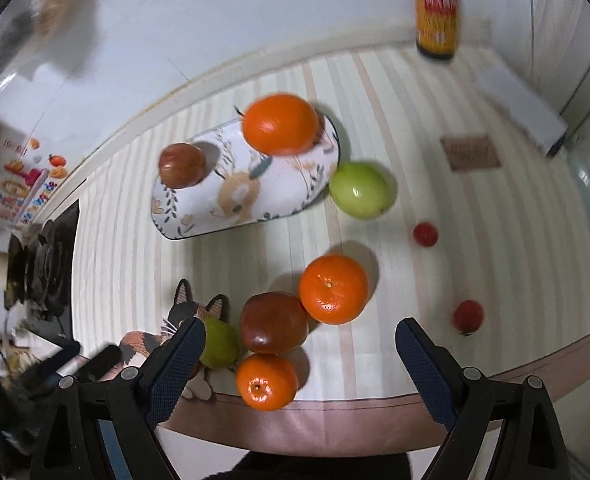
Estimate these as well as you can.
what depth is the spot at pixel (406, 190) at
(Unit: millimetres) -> Somewhere near 253 mm.
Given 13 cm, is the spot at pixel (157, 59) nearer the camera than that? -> no
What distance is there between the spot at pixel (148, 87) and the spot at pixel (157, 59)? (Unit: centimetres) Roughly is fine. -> The distance is about 7 cm.
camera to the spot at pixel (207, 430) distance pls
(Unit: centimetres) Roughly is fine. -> I'd say 26 cm.
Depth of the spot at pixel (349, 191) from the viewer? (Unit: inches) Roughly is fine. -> I'd estimate 9 in.
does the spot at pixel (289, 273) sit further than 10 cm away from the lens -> yes
